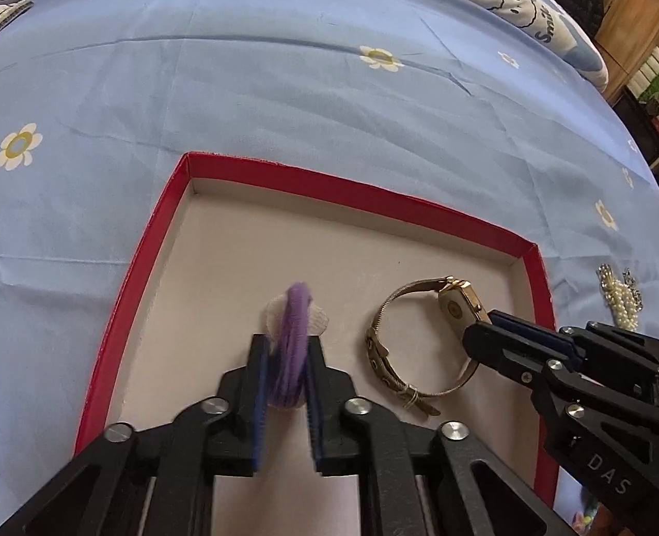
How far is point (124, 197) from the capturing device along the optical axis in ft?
0.46

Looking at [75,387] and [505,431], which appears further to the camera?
[505,431]

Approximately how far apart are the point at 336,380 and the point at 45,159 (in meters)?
0.21

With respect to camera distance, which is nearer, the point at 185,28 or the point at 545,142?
the point at 185,28

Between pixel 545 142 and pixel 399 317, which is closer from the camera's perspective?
pixel 399 317

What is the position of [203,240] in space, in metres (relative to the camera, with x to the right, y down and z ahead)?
(-0.060, -0.013, 0.144)

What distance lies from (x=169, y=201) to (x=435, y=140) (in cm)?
19.1

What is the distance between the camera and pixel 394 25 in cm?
31.1

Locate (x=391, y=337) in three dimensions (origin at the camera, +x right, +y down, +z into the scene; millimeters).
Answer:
(30, 33, 147)

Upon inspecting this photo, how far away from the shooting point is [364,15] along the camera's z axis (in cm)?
30.3

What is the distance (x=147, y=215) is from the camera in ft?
0.46

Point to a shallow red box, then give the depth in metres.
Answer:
(134,264), 0.105 metres

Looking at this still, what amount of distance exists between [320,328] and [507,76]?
1.505 ft

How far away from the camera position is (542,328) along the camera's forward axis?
0.417 ft

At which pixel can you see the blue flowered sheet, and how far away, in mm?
(299, 79), 212 mm

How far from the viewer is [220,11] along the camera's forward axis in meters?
0.24

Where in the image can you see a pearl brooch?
[625,299]

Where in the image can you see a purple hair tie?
[292,337]

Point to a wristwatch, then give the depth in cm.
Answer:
(457, 304), 15.0 cm

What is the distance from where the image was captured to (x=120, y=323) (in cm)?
9.9

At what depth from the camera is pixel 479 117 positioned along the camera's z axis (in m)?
0.26

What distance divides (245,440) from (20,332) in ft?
0.42
